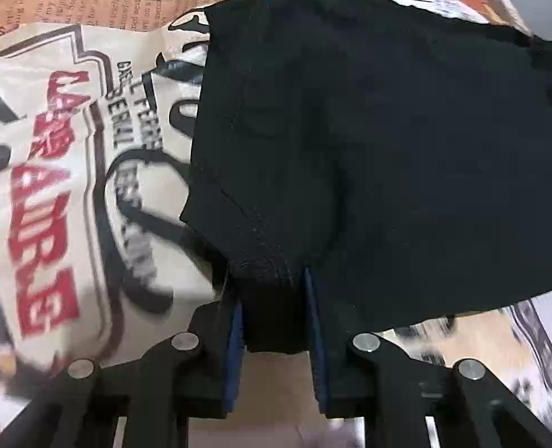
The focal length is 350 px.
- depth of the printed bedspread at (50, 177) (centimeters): 16.0
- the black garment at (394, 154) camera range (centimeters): 14.2
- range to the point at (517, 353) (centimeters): 15.3
